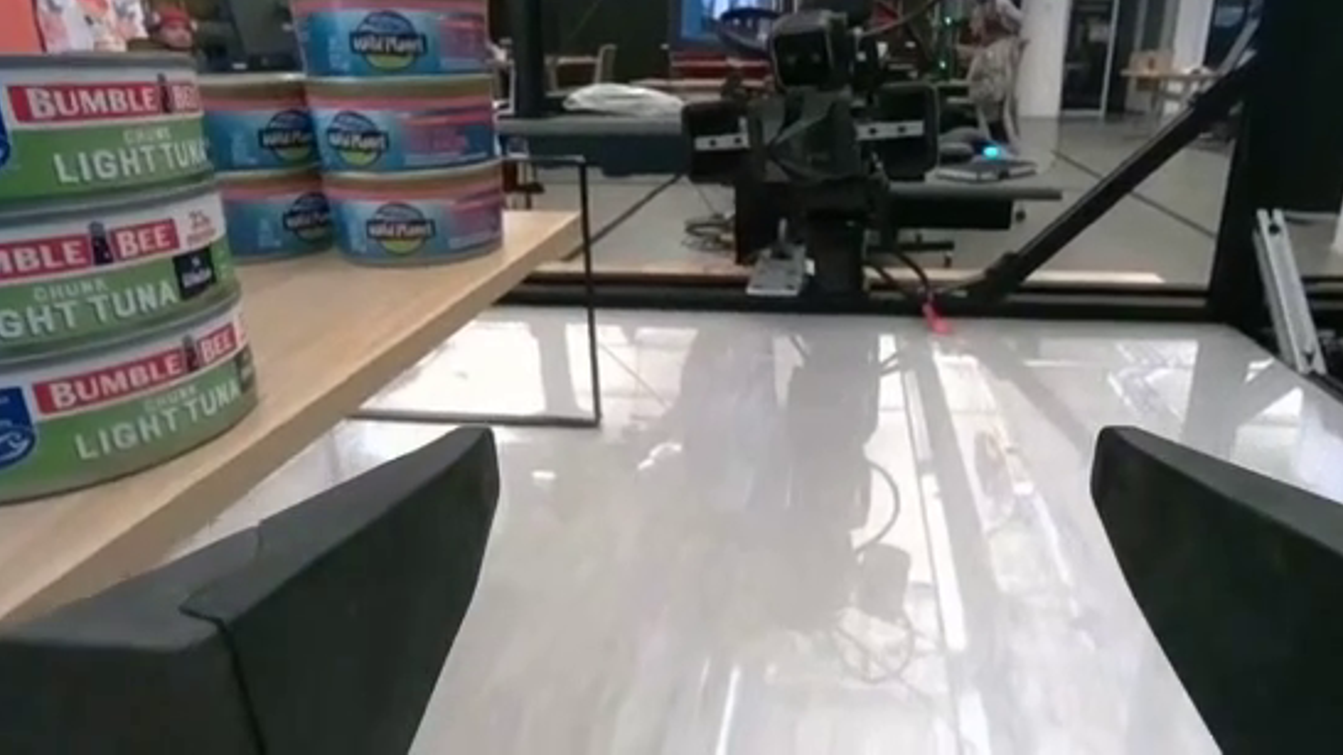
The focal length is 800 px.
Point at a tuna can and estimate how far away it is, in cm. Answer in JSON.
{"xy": [384, 25], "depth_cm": 33.1}
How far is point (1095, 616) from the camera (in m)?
0.353
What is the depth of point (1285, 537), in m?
0.075
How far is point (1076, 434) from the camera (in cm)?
51.7
